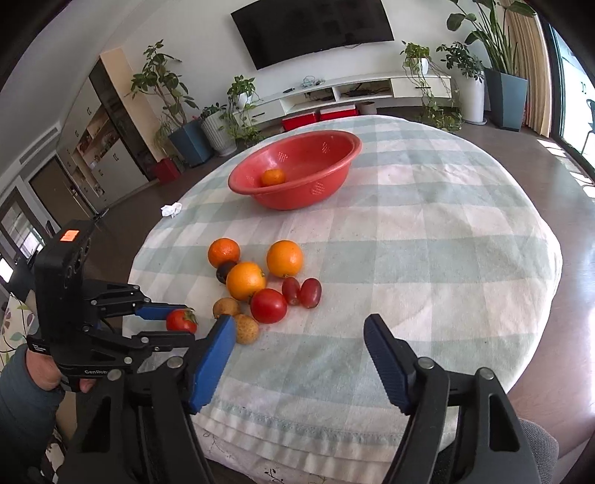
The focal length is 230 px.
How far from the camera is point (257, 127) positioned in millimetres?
2093

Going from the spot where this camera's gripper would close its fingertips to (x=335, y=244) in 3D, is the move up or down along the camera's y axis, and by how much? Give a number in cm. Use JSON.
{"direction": "up", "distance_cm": 5.1}

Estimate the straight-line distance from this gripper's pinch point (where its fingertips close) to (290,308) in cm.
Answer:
8.0

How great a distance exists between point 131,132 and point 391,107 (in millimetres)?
3323

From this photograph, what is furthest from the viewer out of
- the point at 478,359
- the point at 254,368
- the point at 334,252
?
the point at 334,252

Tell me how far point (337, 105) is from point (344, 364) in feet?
7.230

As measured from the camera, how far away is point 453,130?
1248 mm

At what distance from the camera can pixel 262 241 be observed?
28.5 cm

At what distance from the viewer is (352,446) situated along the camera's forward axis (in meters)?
0.108

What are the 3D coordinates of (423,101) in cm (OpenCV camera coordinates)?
(103.2, -129.3, 133.1)

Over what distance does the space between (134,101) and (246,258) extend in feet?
11.035

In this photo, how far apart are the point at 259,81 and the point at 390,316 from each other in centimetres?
250.0

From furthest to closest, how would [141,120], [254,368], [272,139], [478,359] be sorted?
[141,120]
[272,139]
[254,368]
[478,359]

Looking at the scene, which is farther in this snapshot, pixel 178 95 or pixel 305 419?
pixel 178 95

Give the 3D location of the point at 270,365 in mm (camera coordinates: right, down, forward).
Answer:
(-23, 88, 174)

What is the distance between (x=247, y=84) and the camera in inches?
66.96

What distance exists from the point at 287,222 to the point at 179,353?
20.6cm

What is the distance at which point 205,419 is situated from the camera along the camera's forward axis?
0.146m

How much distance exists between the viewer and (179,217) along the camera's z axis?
42.2cm

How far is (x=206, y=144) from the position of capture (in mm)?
2272

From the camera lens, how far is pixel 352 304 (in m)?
0.190

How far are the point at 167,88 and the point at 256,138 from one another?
1431 mm

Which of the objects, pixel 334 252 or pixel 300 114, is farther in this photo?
pixel 300 114

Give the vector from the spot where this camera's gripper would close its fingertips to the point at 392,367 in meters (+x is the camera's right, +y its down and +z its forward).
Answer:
(0.036, 0.006, -0.052)

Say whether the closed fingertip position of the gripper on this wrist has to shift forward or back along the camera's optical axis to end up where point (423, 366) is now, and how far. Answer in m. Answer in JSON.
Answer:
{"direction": "back", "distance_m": 0.059}

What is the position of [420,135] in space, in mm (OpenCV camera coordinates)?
(242, -245, 357)

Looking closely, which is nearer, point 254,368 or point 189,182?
point 254,368
